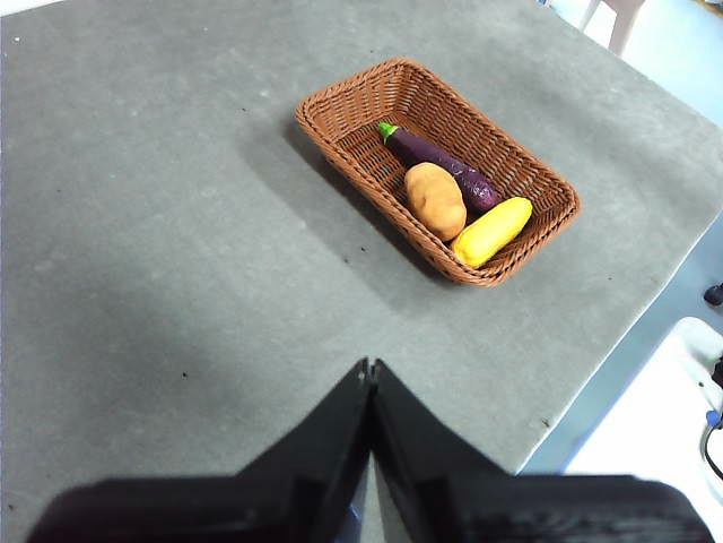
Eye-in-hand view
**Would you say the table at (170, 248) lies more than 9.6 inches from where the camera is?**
Yep

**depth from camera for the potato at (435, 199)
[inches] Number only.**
20.9

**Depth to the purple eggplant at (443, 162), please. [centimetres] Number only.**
58.7

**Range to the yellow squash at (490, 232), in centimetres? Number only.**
52.0

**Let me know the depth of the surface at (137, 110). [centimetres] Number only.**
59.6

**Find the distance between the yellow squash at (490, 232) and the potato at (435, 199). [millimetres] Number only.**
66

